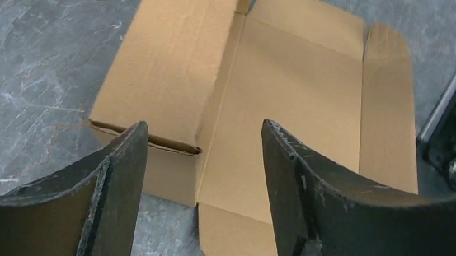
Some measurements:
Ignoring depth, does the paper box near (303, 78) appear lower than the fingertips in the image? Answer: No.
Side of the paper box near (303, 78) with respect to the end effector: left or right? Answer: Right.
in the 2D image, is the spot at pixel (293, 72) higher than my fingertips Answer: Yes.
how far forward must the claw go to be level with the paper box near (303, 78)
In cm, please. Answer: 19.8cm.
